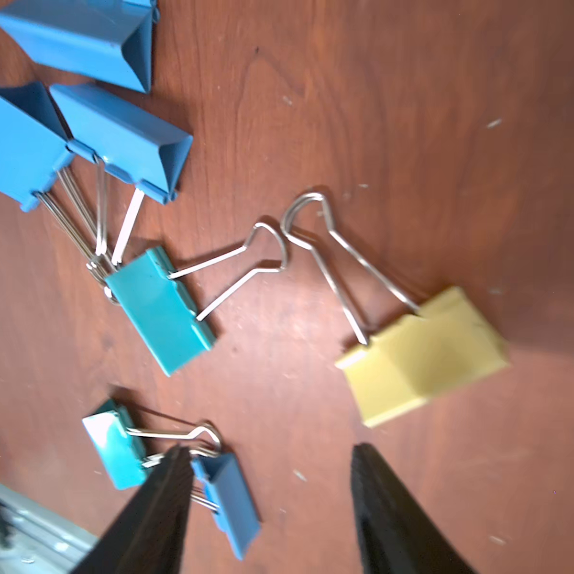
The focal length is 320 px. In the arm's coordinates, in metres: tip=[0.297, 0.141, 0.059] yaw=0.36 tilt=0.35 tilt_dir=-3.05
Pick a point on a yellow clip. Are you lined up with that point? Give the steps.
Yellow clip: at (422, 355)
Spot straight below the gripper: (316, 363)
Gap right in the image ~ 0.039 m
Gap up in the image ~ 0.019 m
Image right, in the arm's axes = (cos(yaw), sin(yaw)) = (cos(0.36), sin(0.36)) = (0.936, 0.352)
Image up, in the arm's axes = (-sin(yaw), cos(yaw)) = (-0.352, 0.936)
Move = gap right * image right + gap up * image up = 0.039 * (0.936, 0.352) + 0.019 * (-0.352, 0.936) = (0.030, 0.032) m
Goal = tip + move = (0.297, 0.141) + (0.030, 0.032) = (0.327, 0.173) m
Length of the move = sqrt(0.030**2 + 0.032**2) = 0.044 m
Lined up (within 0.02 m)? 0.044 >= 0.02, so no
